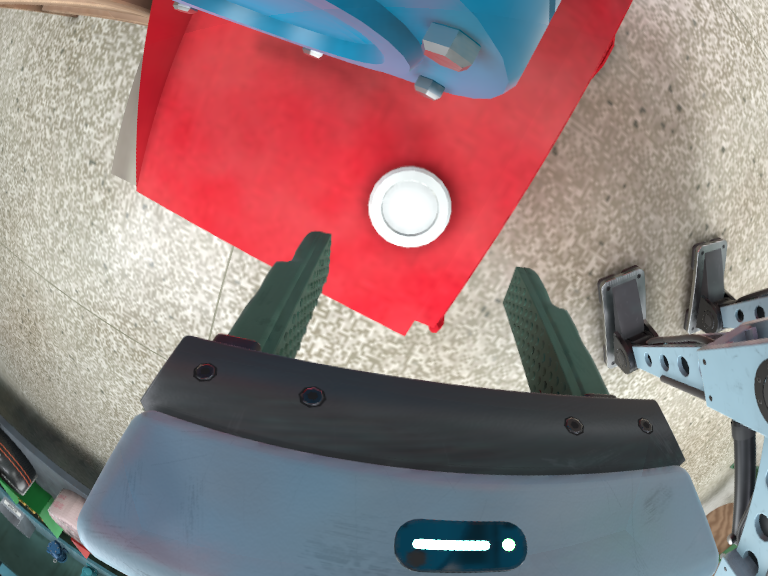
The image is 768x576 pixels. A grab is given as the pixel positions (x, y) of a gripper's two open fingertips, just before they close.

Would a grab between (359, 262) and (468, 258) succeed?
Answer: No

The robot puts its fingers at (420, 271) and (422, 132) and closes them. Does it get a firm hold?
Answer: Yes

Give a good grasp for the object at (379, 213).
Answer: [[352, 209], [467, 201]]

